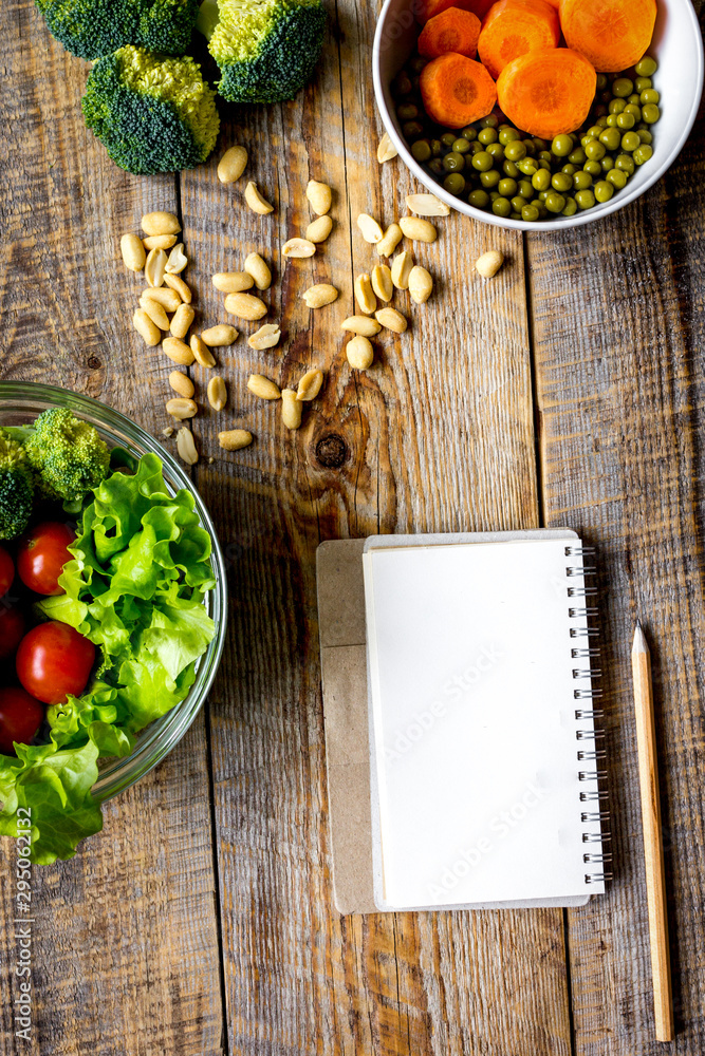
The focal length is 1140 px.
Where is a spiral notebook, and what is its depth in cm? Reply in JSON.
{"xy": [461, 720], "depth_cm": 47.8}
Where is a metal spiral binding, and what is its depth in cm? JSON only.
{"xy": [590, 714], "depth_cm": 48.2}
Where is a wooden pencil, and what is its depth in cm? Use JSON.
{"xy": [651, 836], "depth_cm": 48.1}
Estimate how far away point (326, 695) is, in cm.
48.1
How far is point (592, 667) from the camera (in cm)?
48.9
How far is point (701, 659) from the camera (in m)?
0.49
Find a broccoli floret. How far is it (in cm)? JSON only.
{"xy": [151, 111], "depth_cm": 45.5}
